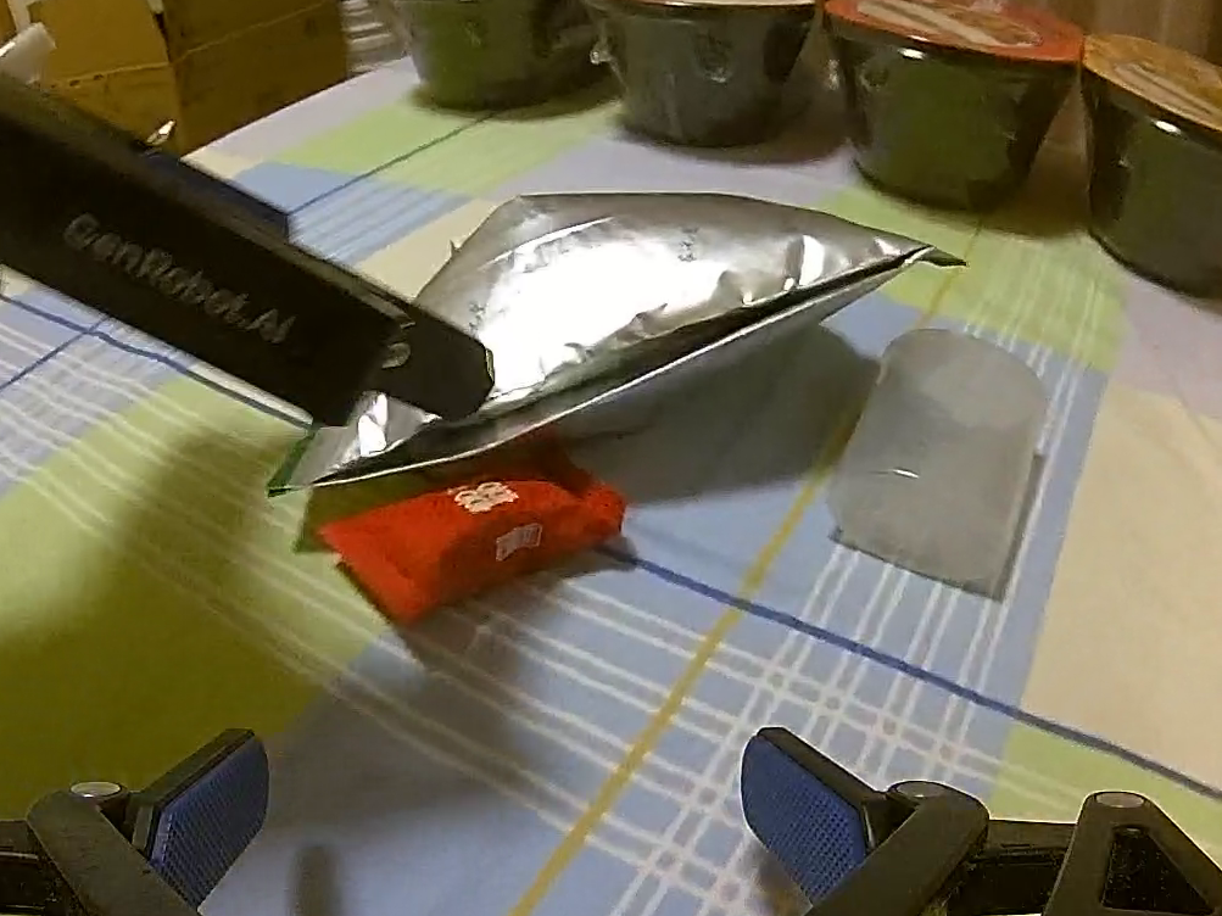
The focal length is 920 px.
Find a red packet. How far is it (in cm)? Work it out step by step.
Pixel: (473, 535)
Edge pixels: (350, 579), (610, 488)
Size in pixels = √((610 − 350)² + (579 − 488)²) = 275 px
Physical size ≈ 6.9 cm
Depth = focal length × physical size / size in pixels = 920 × 6.9 / 275 = 23.1 cm
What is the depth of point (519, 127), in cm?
48.3
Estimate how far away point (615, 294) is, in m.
0.227
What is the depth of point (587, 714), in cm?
19.7
